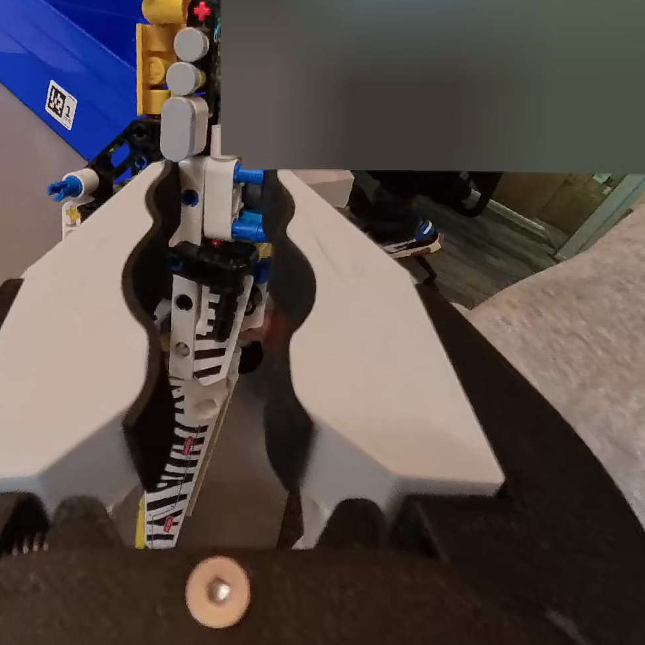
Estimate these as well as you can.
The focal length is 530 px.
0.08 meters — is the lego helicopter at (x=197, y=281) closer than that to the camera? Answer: no
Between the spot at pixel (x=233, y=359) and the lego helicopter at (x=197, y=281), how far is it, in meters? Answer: about 0.036 meters
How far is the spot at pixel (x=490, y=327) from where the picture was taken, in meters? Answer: about 0.272 meters
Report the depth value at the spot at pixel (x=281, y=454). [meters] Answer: about 0.084 meters
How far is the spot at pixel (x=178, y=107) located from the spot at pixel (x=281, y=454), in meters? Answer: about 0.089 meters
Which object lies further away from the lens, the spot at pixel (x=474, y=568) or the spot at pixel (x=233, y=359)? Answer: the spot at pixel (x=233, y=359)
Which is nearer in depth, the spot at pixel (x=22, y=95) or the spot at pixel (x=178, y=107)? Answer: the spot at pixel (x=178, y=107)
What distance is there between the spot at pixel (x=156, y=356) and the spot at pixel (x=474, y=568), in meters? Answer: about 0.046 meters
